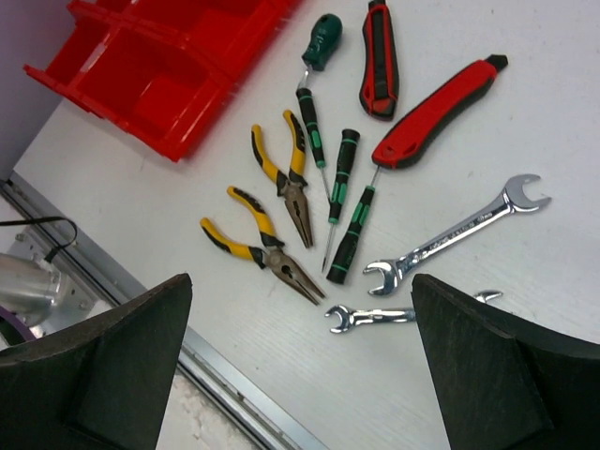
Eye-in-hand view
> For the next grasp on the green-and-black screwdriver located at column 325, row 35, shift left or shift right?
The answer is right.
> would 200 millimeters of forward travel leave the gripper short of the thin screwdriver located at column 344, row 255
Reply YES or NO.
NO.
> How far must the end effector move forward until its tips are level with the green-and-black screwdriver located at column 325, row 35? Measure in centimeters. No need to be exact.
35 centimeters forward.
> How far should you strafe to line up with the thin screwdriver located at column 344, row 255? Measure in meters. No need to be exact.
That's 0.04 meters to the right.
